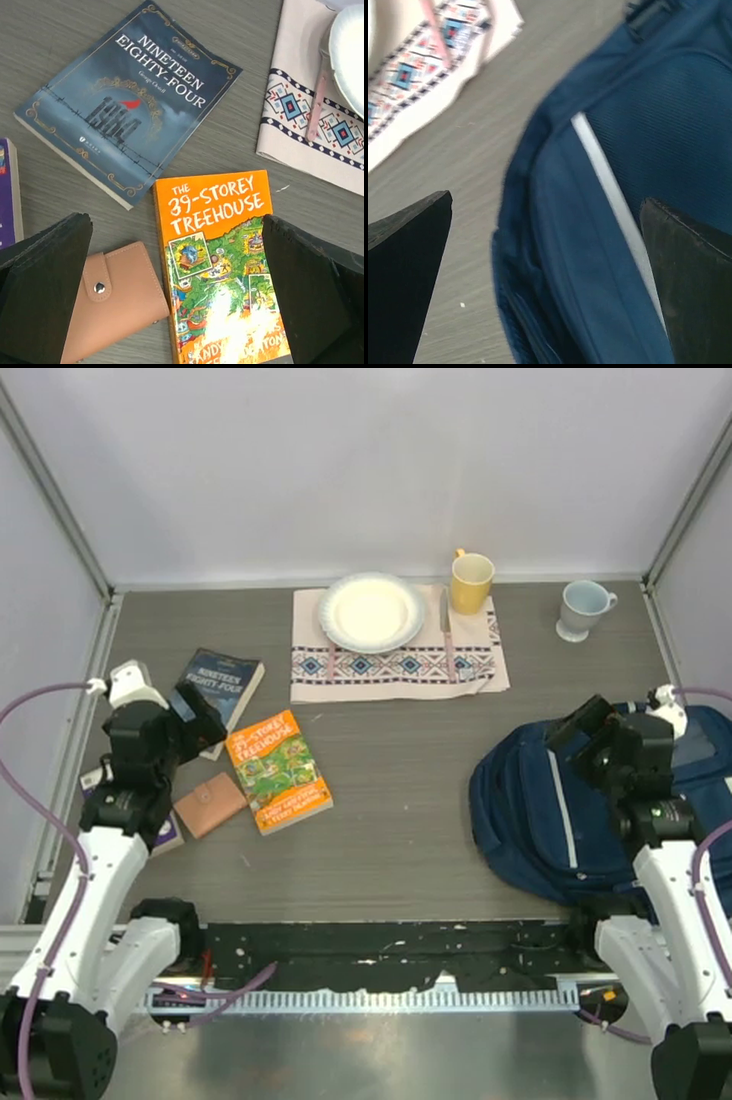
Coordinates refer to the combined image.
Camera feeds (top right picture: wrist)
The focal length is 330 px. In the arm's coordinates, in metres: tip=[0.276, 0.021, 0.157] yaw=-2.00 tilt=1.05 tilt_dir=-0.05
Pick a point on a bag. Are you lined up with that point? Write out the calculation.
Bag: pixel (684, 128)
Going straight down, the gripper lands at: (613, 195)
Offset right in the image ≈ 0.045 m
Offset up in the image ≈ 0.041 m
Image right, in the arm's axes = (cos(yaw), sin(yaw)) = (cos(-2.00), sin(-2.00)) = (-0.416, -0.909)
Image up, in the arm's axes = (-sin(yaw), cos(yaw)) = (0.909, -0.416)
Move = offset right × image right + offset up × image up = 0.045 × (-0.416, -0.909) + 0.041 × (0.909, -0.416) = (0.019, -0.058) m
New position = tip + move = (0.276, 0.021) + (0.019, -0.058) = (0.295, -0.037) m
Distance to move = √(0.019² + (-0.058)²) = 0.061 m
Lined up (within 0.02 m)? 0.061 ≥ 0.02, so no
